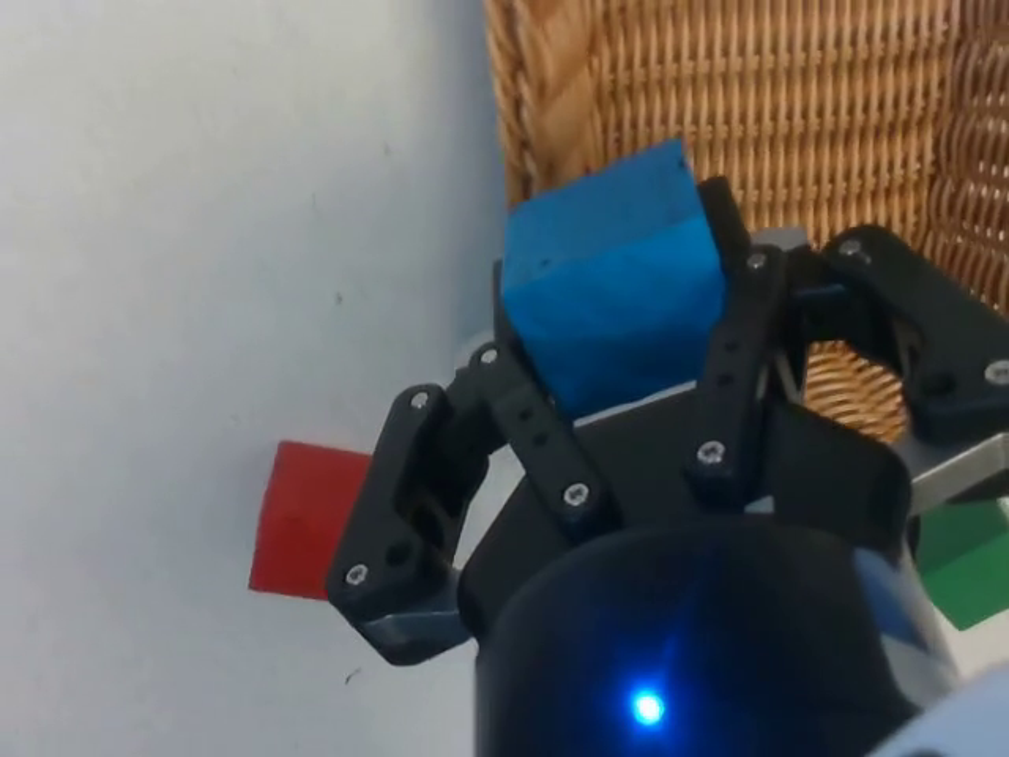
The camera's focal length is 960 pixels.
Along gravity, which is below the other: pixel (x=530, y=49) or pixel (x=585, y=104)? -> Pixel (x=585, y=104).
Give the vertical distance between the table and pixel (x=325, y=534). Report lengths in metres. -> Approx. 0.051 meters.
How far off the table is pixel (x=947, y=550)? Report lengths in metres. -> Approx. 0.041 meters.
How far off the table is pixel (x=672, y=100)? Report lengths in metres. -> Approx. 0.015 meters.
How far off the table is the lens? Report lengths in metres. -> Approx. 0.350 meters.
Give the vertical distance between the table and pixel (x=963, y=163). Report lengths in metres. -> Approx. 0.023 meters.
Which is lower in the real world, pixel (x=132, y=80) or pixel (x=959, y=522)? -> Pixel (x=132, y=80).
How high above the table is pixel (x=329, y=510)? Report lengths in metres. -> Approx. 0.042 meters.
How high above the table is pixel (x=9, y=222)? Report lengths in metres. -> Approx. 0.000 meters.
